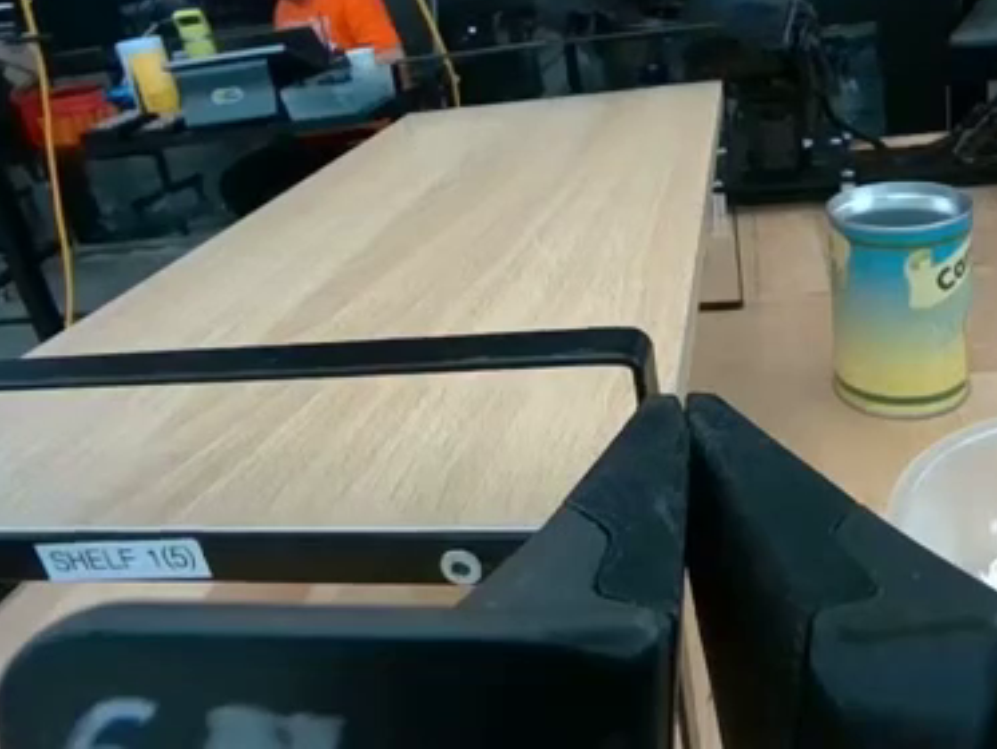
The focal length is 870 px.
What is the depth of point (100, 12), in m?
3.393
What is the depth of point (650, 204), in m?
0.310
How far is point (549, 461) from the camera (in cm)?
16.4
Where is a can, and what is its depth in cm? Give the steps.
Pixel: (899, 223)
Endpoints: (900, 183), (900, 415)
Span in the image = 415 − 183 = 232 px
True span ≈ 11.4 cm
Distance from the camera = focal length × true span ÷ span in the image = 870 × 11.4 ÷ 232 = 42.8 cm
